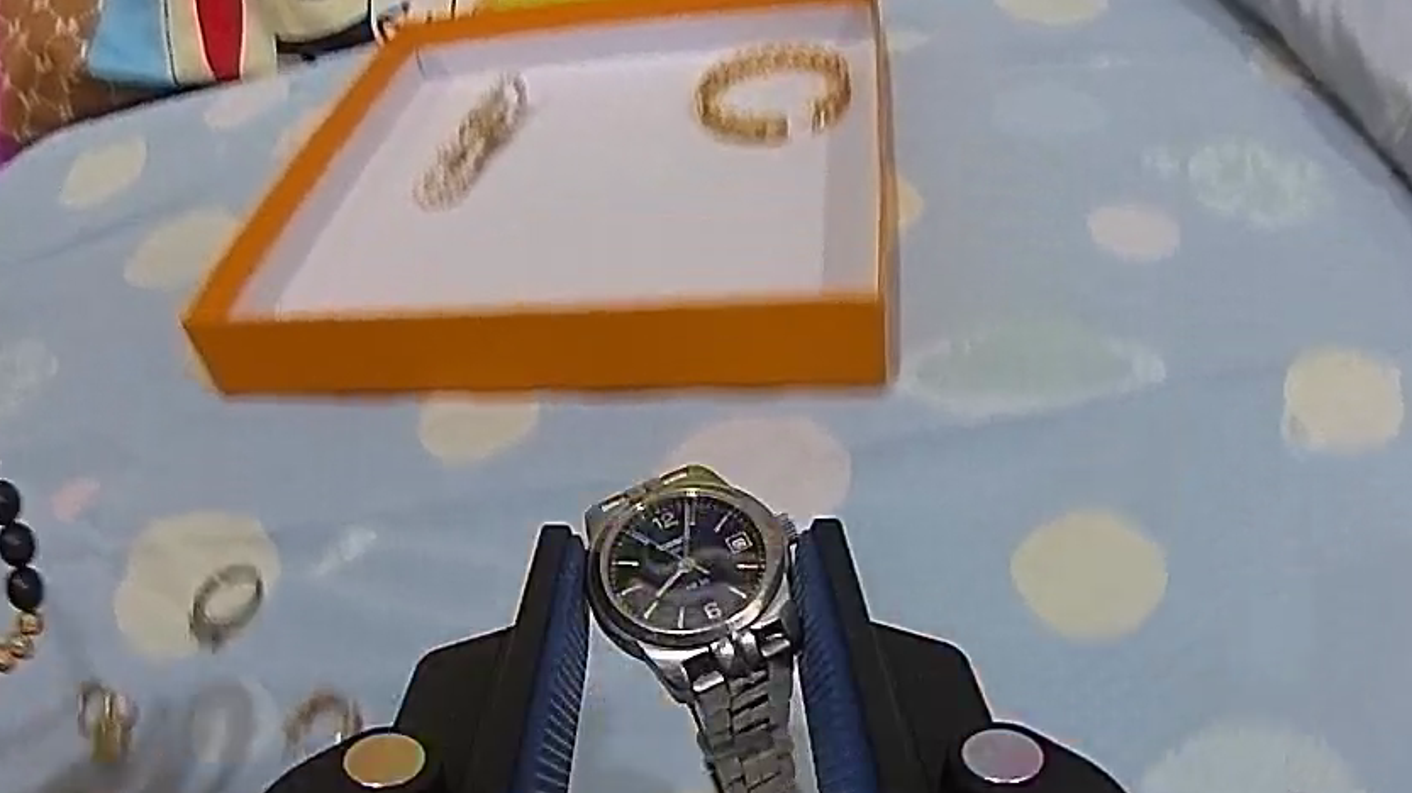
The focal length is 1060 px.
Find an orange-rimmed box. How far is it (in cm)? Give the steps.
Position in the image: (624, 244)
Endpoints: (265, 193), (890, 178)
Span in pixels = √((890 - 265)² + (193 - 178)²) = 625 px
Actual span ≈ 22.0 cm
Distance from the camera = focal length · actual span / span in pixels = 1060 · 22.0 / 625 = 37.3 cm
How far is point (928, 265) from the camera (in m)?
0.308
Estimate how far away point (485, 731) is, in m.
0.084
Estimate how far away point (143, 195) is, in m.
0.434
